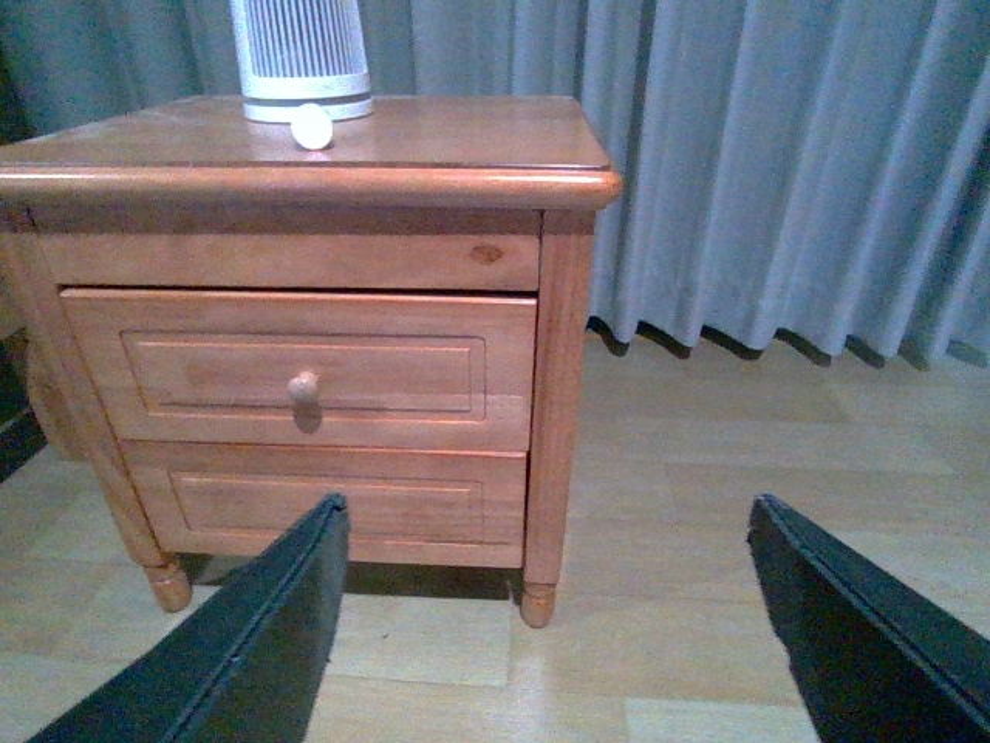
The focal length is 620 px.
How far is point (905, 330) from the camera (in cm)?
125.0
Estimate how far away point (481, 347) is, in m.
0.508
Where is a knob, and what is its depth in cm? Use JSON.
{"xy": [303, 387], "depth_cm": 52.2}
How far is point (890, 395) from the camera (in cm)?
112.2
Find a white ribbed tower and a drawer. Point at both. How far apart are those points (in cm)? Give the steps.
White ribbed tower: at (300, 47), depth ≈ 57.1 cm
Drawer: at (418, 372), depth ≈ 52.4 cm
Difference across the image ≈ 32.6 cm
Depth difference = 57.1 - 52.4 = 4.7 cm
Distance = √(difference across the image² + depth difference²) = √(32.6² + 4.7²) = 32.9 cm
